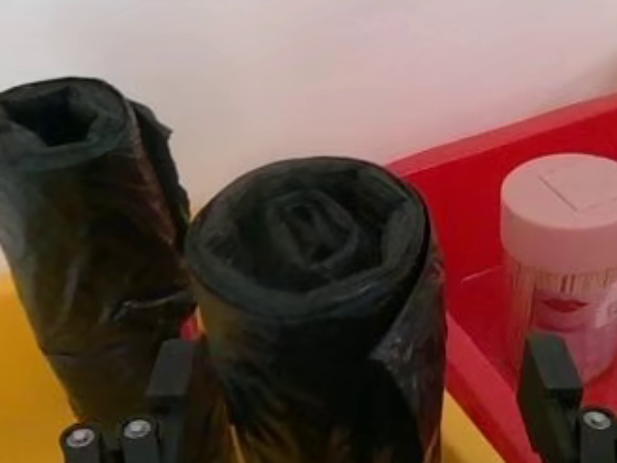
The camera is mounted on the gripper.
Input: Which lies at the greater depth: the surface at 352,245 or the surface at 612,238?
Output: the surface at 612,238
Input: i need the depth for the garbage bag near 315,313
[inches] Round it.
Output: 4 inches
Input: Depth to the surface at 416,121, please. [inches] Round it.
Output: 14 inches
